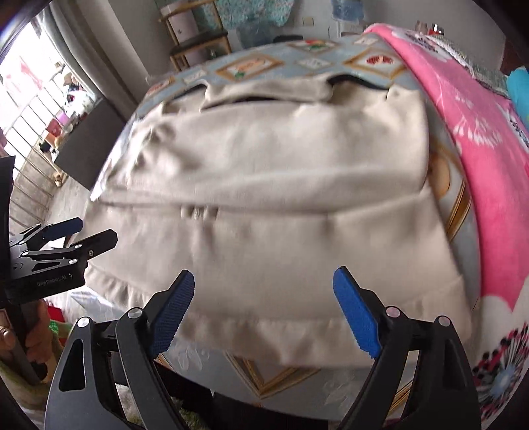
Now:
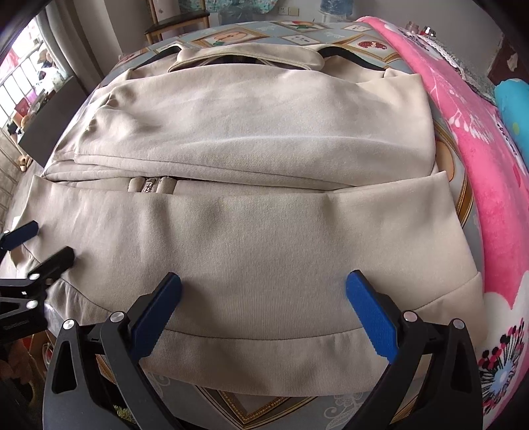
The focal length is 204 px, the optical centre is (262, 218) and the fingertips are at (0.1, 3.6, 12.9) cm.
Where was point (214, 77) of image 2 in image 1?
[239, 117]
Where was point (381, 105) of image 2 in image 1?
[381, 130]
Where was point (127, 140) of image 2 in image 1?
[176, 177]
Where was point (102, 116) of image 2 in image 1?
[148, 152]
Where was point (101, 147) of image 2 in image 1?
[153, 182]
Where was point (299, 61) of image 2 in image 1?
[309, 95]
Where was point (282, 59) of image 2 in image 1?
[294, 96]
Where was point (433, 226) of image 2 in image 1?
[418, 238]
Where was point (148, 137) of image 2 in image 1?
[193, 174]
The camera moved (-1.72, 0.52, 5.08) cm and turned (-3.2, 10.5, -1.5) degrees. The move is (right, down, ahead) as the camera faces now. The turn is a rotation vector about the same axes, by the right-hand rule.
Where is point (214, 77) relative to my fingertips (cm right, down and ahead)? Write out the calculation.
In image 1: (239, 117)
Lens distortion: too large to triangulate
Estimated depth ~ 18.2 cm
Right of the camera ~ -5.4 cm
Down from the camera ~ -15.6 cm
Offset = (right, down, depth) - fingertips = (-5.4, -15.6, 18.2) - (0.1, 3.6, 12.9) = (-5.5, -19.2, 5.3) cm
Is that point where the fingertips would close? no
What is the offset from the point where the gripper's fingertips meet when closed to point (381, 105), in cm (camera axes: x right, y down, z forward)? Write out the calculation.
In image 1: (381, 130)
Lens distortion: too large to triangulate
Estimated depth ~ 16.3 cm
Right of the camera ~ 12.5 cm
Down from the camera ~ -12.0 cm
Offset = (right, down, depth) - fingertips = (12.5, -12.0, 16.3) - (0.1, 3.6, 12.9) = (12.4, -15.6, 3.4) cm
Is that point where the fingertips would close? no
